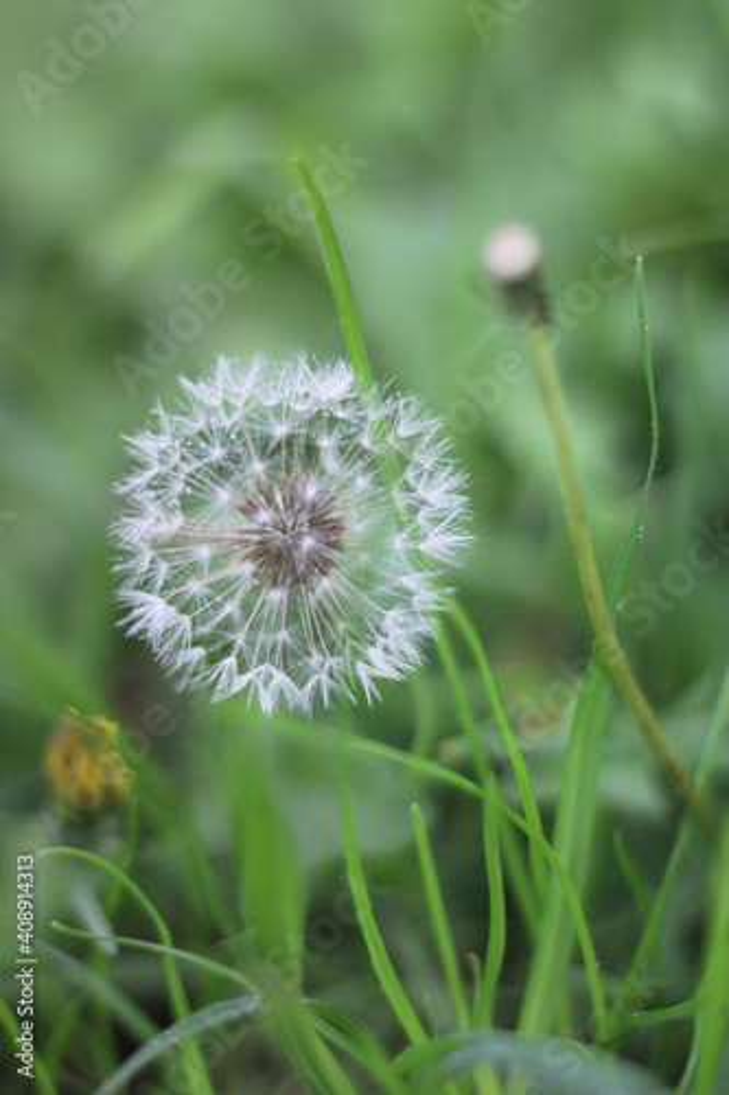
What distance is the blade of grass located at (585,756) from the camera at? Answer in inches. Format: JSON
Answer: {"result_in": 9.2}
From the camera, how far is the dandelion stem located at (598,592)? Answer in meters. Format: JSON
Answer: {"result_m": 0.229}
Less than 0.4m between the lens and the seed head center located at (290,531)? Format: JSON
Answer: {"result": true}
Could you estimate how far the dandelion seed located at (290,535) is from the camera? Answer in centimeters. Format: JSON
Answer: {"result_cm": 23.9}
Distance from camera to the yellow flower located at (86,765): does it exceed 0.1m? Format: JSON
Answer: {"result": true}
